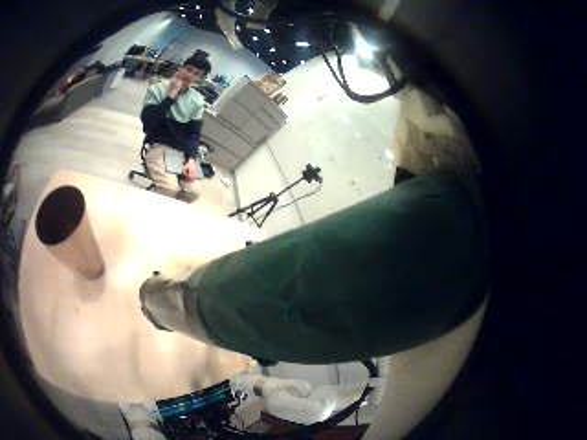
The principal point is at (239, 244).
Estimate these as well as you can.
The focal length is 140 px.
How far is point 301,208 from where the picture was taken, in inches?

~49.7 inches

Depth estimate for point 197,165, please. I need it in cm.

~92.2 centimetres

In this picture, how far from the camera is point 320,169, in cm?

~75.3 centimetres

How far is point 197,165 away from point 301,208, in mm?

~1014 millimetres

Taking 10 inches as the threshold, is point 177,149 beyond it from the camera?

yes

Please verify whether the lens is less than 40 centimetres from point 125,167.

no

